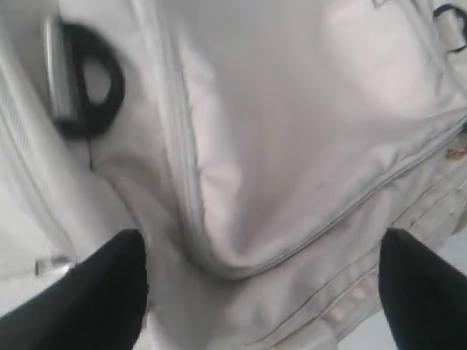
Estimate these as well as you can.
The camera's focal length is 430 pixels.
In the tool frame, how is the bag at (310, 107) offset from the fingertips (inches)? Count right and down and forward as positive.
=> 1.7, 1.0, 9.7
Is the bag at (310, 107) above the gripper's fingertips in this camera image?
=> Yes.
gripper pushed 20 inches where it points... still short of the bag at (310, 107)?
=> No.
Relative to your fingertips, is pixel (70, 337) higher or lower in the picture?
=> Lower.
